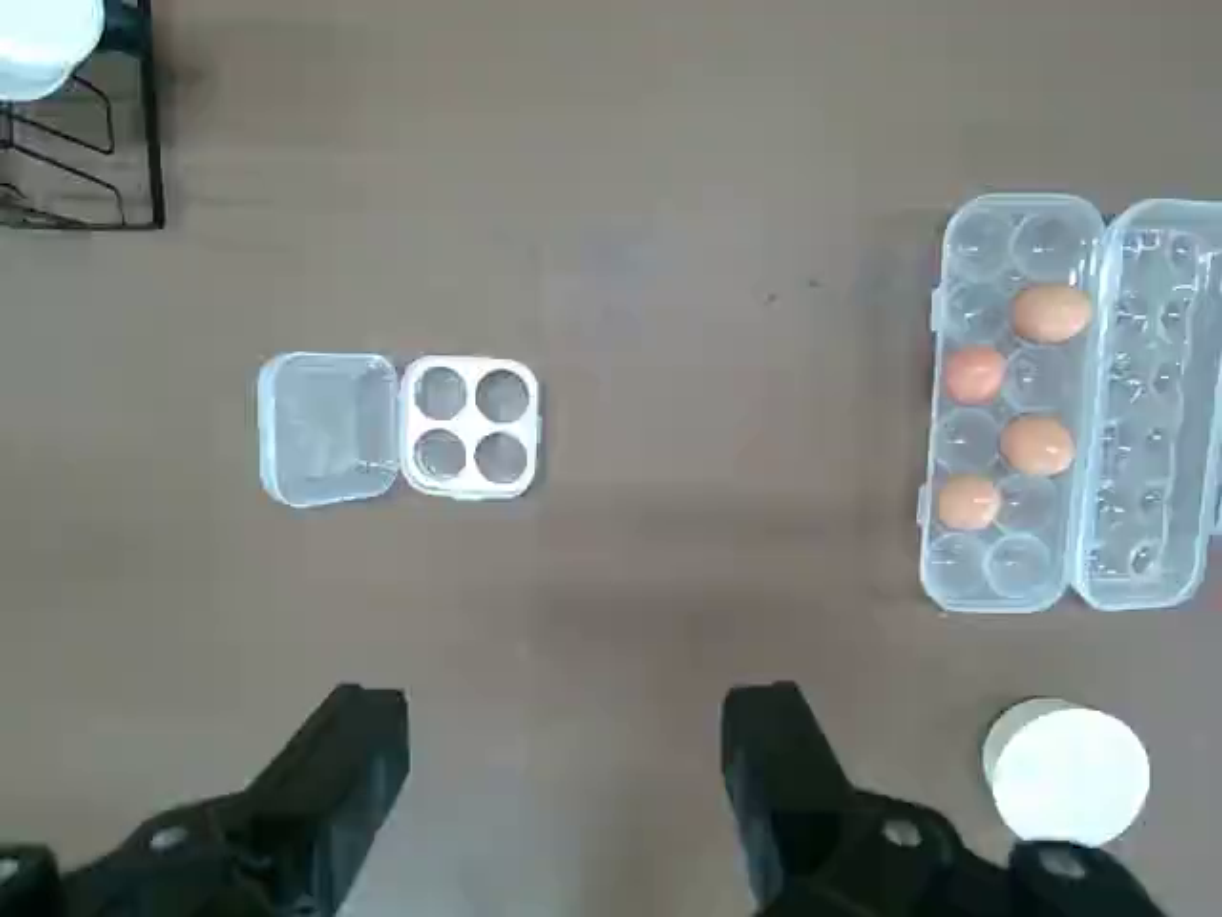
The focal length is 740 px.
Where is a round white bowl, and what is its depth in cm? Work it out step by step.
Pixel: (1066, 768)
Opposite edges: (982, 763), (1151, 781)
Apparent size = √((1151 - 982)² + (781 - 763)²) = 170 px
True size ≈ 12.8 cm
Depth = focal length · true size / apparent size = 740 · 12.8 / 170 = 55.7 cm
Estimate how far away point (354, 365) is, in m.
0.53
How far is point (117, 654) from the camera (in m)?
0.62
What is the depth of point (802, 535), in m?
0.59
